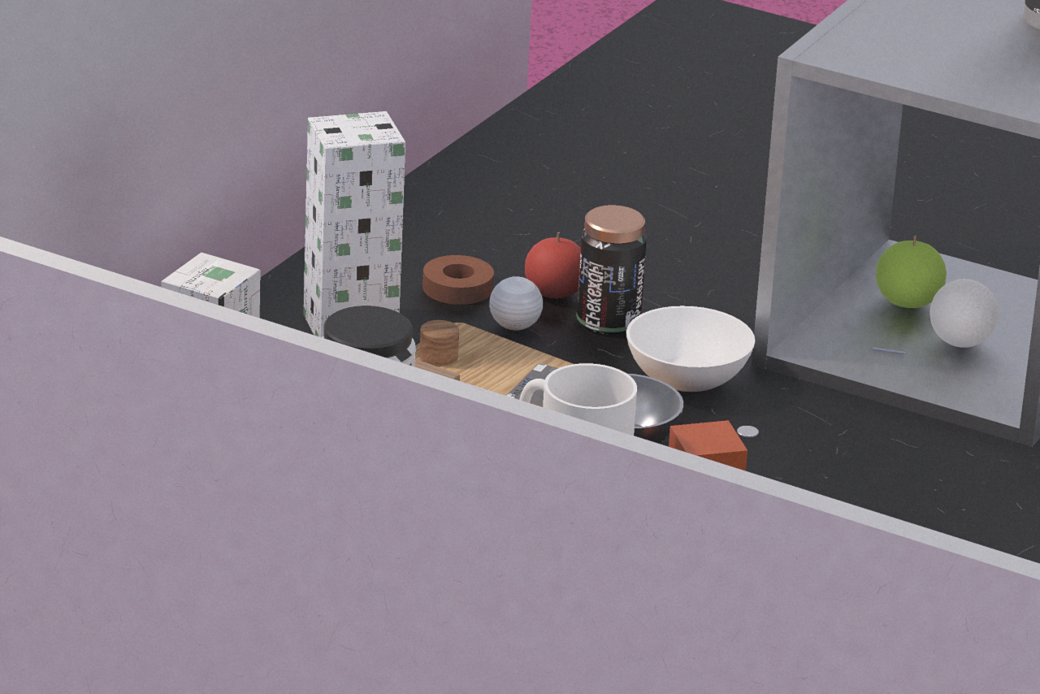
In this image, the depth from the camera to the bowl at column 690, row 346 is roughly three hundred seventy-five centimetres.
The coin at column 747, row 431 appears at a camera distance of three hundred sixty-three centimetres.
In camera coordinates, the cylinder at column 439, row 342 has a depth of three hundred seventy centimetres.
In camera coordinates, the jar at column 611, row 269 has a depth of three hundred seventy-five centimetres.
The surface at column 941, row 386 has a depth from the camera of three hundred sixty-nine centimetres.
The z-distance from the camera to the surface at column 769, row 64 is four hundred thirty-eight centimetres.
